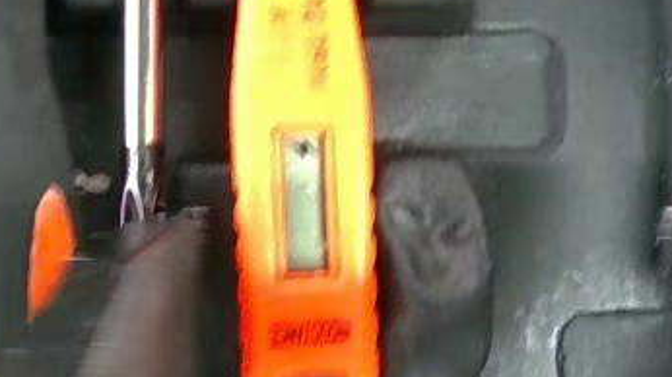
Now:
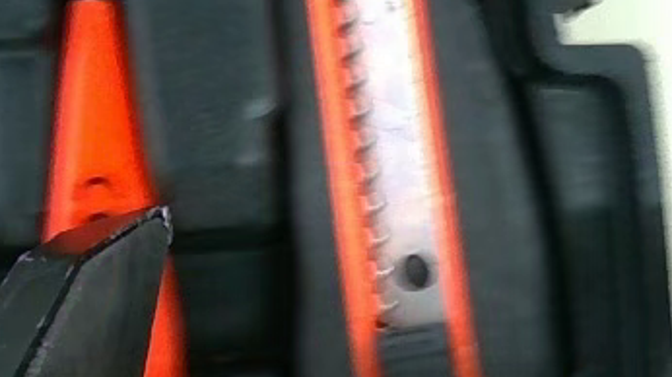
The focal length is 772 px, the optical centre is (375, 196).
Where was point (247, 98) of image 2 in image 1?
out of view
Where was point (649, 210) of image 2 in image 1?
out of view
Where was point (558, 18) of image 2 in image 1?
out of view
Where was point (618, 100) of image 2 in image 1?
out of view
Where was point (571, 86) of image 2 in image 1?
out of view
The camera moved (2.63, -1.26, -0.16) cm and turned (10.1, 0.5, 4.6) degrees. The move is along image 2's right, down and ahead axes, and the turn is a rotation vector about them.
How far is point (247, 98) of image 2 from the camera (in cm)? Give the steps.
In image 1: out of view, so can't triangulate
Depth by eye ~ 11.0 cm
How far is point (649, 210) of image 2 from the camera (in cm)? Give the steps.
In image 1: out of view, so can't triangulate
Depth by eye ~ 10.9 cm
